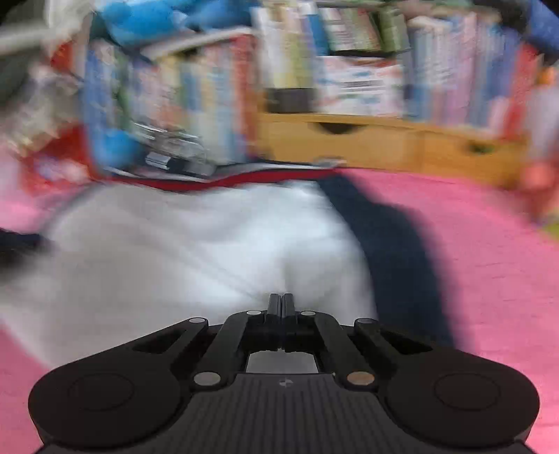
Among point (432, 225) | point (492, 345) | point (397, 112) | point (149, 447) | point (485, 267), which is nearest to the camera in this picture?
point (149, 447)

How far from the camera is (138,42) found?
315 millimetres

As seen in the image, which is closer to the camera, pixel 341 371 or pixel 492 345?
pixel 341 371

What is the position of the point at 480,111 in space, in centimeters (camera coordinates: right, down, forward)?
(34.3, -22.9, 31.9)

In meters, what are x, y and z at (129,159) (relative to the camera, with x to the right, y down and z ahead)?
(-0.282, -0.150, 0.398)

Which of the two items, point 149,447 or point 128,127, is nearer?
point 149,447

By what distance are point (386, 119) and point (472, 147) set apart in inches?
6.07

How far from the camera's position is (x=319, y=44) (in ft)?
1.114

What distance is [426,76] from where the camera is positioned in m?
0.300

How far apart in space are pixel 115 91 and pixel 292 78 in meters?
0.333

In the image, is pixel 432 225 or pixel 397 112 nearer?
pixel 432 225

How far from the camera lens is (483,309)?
0.519 ft

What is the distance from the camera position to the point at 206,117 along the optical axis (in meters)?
0.414

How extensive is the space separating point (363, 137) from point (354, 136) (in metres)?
0.013

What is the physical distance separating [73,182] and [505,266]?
2.473 ft

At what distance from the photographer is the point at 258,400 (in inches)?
1.93

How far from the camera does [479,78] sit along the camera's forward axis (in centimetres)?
28.3

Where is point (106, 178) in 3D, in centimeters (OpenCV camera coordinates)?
(-37.1, -13.2, 43.9)

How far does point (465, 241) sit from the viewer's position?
0.750 feet

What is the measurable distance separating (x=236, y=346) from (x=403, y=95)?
1.317ft

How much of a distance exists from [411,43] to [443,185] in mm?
237

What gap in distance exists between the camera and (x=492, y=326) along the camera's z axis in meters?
0.144

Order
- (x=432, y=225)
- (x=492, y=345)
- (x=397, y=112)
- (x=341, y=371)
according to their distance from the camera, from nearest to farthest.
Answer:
(x=341, y=371)
(x=492, y=345)
(x=432, y=225)
(x=397, y=112)
